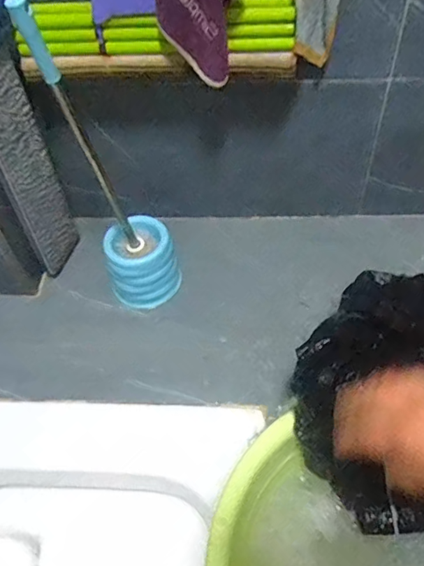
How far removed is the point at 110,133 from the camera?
2.871 feet

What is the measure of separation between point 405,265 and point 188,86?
0.486 meters

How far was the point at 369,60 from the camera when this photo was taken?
728 mm

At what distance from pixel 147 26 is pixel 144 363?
19.23 inches

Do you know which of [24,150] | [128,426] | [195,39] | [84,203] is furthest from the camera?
[84,203]

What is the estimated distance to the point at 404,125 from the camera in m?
0.824

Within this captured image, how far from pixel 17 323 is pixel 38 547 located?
368 mm

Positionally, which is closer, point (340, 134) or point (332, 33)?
point (332, 33)

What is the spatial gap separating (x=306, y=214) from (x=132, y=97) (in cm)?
39.6

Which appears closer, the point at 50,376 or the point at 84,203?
the point at 50,376

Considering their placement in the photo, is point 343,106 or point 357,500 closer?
point 357,500

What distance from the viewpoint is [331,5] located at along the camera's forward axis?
2.139 feet

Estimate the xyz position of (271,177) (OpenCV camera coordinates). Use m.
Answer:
(0.112, -0.199, 0.953)

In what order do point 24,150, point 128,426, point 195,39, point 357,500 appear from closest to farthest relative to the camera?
point 357,500
point 195,39
point 24,150
point 128,426

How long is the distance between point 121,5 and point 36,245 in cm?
39.8

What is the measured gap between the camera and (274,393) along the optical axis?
776mm

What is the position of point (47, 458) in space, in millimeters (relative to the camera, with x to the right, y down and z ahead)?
(-250, 268, 762)

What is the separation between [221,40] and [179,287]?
41.2cm

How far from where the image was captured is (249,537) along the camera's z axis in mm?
559

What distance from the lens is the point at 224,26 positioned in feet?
2.093

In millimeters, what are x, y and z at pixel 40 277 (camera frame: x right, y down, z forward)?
(-308, -10, 906)

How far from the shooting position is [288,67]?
2.242 ft

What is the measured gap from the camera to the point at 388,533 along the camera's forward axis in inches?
21.40
